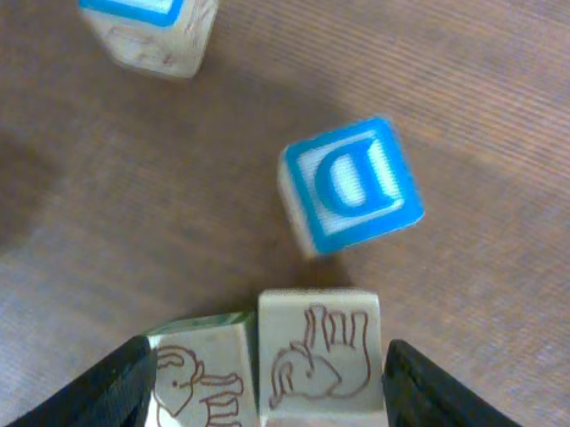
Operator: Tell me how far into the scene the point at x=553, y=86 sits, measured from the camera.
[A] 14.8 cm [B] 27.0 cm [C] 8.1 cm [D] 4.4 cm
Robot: A
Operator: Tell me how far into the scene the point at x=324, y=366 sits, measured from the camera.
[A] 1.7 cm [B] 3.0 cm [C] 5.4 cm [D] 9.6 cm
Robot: D
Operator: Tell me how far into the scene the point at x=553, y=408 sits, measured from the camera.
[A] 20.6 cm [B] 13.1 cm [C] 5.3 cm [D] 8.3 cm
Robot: B
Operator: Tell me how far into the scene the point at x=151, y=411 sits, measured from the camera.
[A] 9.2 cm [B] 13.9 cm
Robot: A
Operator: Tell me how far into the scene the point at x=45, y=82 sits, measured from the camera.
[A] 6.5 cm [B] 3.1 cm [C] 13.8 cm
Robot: C
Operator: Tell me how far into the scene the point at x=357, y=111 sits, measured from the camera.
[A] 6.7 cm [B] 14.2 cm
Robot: B
